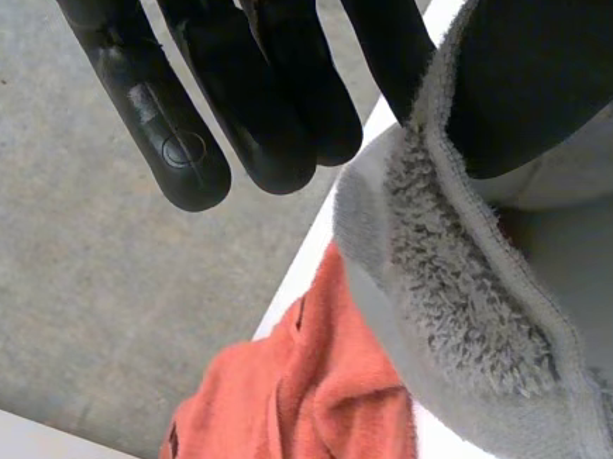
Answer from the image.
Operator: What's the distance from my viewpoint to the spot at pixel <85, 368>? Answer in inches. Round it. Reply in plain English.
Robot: From where the picture was taken, the spot at pixel <85, 368> is about 26 in away.
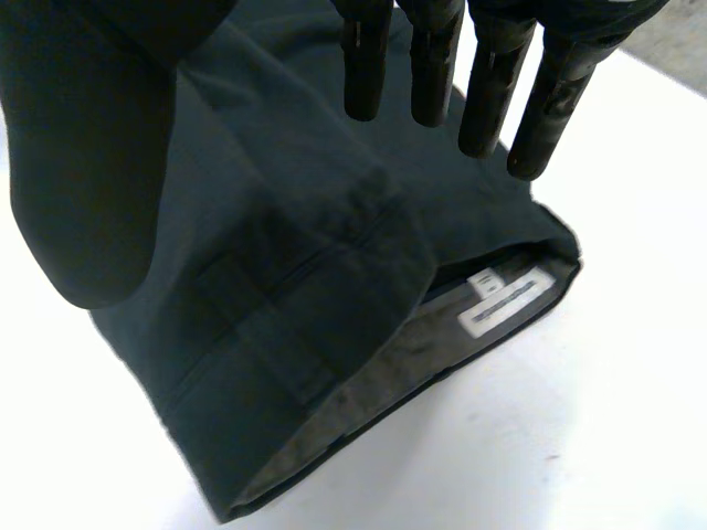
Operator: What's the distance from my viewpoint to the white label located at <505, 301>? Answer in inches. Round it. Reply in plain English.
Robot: From where the picture was taken, the white label located at <505, 301> is about 11 in away.
